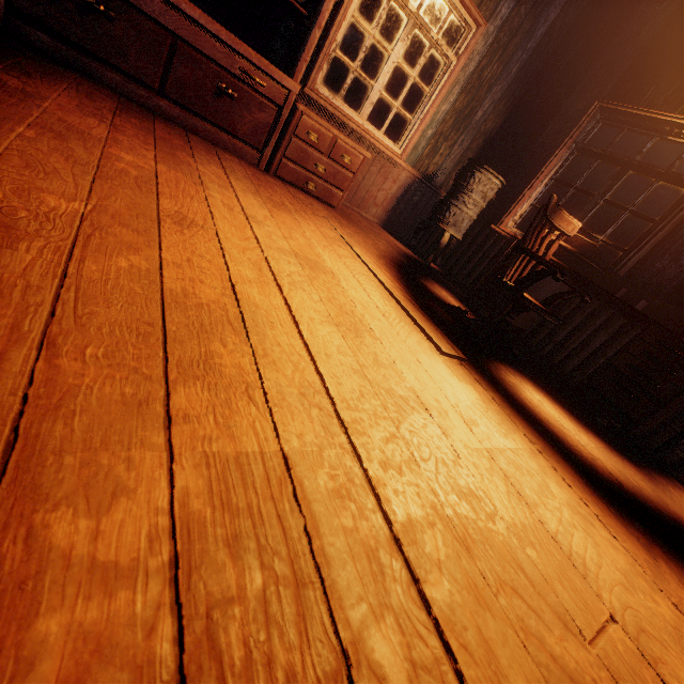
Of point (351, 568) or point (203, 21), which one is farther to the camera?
point (203, 21)

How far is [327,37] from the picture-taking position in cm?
339

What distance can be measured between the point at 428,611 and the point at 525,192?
478cm

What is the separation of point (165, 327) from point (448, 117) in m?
4.94

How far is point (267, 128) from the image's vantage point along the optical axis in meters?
3.23

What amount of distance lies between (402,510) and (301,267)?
1351mm

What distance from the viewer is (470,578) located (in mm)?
830

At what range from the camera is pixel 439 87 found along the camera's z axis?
163 inches

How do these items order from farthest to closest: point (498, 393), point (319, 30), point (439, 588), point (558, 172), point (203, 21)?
point (558, 172)
point (319, 30)
point (203, 21)
point (498, 393)
point (439, 588)

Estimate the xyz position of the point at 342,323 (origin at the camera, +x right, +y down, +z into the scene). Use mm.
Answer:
(2, -87, 1591)

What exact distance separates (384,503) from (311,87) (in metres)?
4.16

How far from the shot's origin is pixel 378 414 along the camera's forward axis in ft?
3.83

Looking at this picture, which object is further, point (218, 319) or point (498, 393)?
point (498, 393)

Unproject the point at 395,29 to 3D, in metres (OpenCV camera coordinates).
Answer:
(1.05, -6.09, 6.66)

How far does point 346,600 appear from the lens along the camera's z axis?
0.63 meters

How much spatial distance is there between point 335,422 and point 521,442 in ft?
3.66

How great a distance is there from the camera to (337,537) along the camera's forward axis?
0.72 metres

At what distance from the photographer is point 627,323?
10.7 ft

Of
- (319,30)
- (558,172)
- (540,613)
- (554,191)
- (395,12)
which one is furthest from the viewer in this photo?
(554,191)

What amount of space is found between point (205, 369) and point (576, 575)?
1.29 metres

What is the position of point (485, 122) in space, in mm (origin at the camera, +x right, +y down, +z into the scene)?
(1978, -3023, 4707)

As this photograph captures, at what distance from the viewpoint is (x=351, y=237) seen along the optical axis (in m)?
3.20
